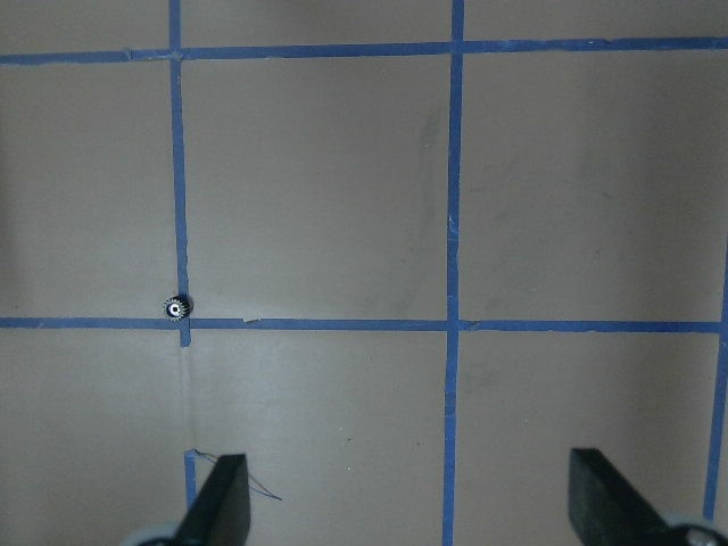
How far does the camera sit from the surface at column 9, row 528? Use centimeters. 52.9
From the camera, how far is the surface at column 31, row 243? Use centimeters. 48.8
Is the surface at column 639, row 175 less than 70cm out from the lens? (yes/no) Yes
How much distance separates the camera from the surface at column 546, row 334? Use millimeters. 473
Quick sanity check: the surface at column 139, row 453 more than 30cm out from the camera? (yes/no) Yes
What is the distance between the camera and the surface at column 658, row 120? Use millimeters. 443
